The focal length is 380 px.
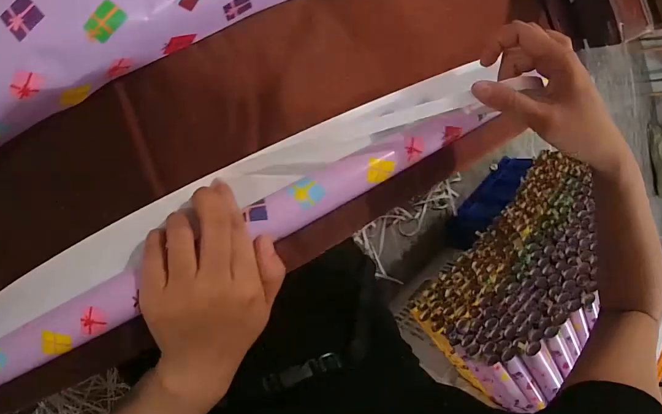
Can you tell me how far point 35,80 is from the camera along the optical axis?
155 millimetres

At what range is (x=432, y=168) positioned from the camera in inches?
13.17

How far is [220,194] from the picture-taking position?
23.0cm

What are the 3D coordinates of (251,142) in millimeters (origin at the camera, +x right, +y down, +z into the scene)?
(-57, -46, 263)

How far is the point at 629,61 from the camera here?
2136 millimetres

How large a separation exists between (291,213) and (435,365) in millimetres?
920

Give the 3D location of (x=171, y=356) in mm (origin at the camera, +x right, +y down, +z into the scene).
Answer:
(-102, 98, 215)

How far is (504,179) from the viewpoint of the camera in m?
1.472

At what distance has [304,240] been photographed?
0.950ft

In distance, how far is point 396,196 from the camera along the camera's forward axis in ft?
1.053

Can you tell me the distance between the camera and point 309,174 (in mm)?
264

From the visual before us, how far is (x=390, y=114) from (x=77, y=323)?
256 mm

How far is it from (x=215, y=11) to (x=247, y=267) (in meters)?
0.167

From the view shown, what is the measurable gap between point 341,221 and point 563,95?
0.191 m

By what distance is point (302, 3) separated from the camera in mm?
262

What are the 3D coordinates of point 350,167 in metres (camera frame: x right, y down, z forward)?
(0.014, -0.029, 0.269)
